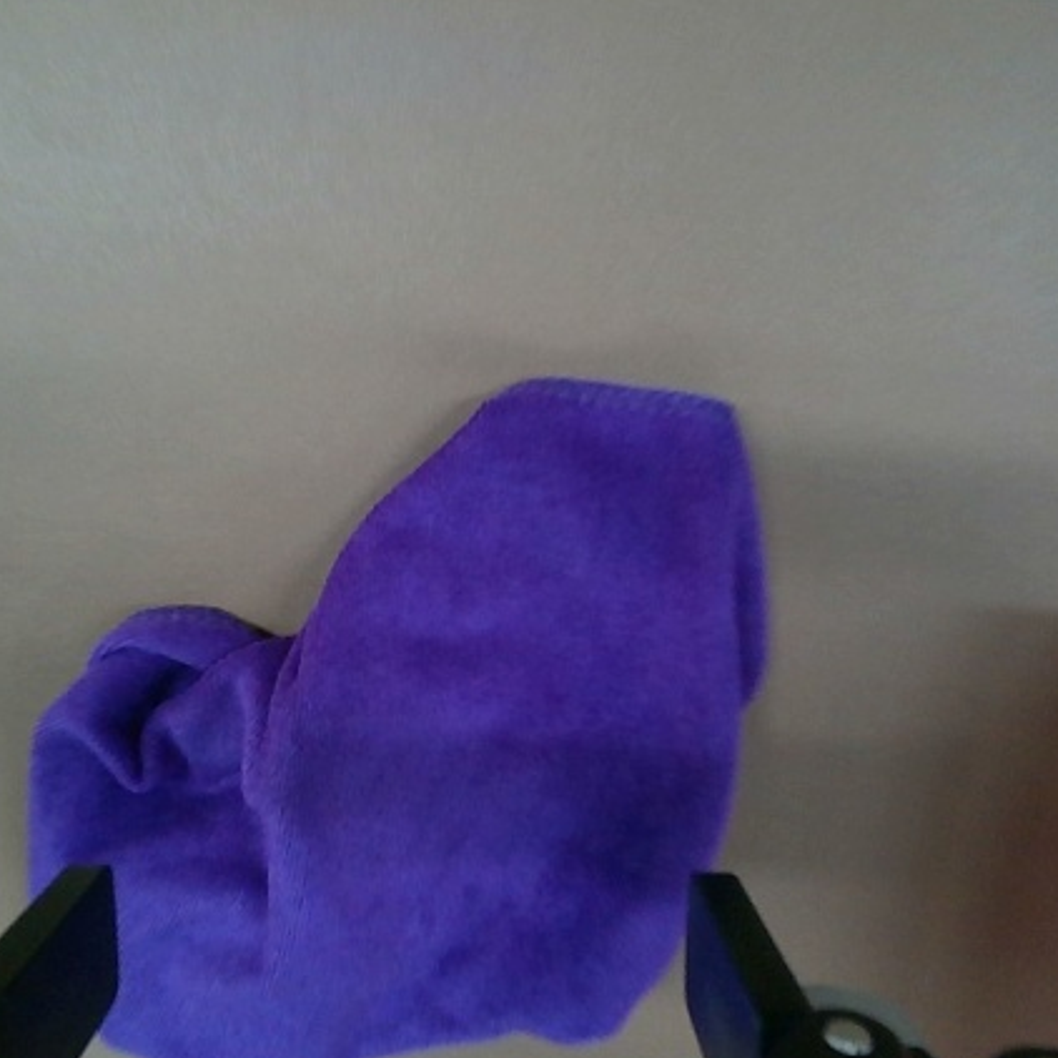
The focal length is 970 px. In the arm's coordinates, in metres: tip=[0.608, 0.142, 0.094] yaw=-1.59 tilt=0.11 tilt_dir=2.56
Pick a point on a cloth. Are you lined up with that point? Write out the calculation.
Cloth: pixel (429, 733)
Spot straight below the gripper: (446, 716)
Offset right in the image: about -0.004 m
Offset up in the image: about -0.004 m
Image right, in the arm's axes = (cos(yaw), sin(yaw)) = (cos(-1.59), sin(-1.59)) = (-0.019, -1.000)
Image up, in the arm's axes = (-sin(yaw), cos(yaw)) = (1.000, -0.019)
Move = offset right * image right + offset up * image up = -0.004 * (-0.019, -1.000) + (-0.004) * (1.000, -0.019) = (-0.004, 0.004) m
Target = tip + move = (0.608, 0.142) + (-0.004, 0.004) = (0.604, 0.146) m
Length of the move = sqrt((-0.004)^2 + 0.004^2) = 0.006 m
Lined up (within 0.02 m)? 0.006 < 0.02, so yes
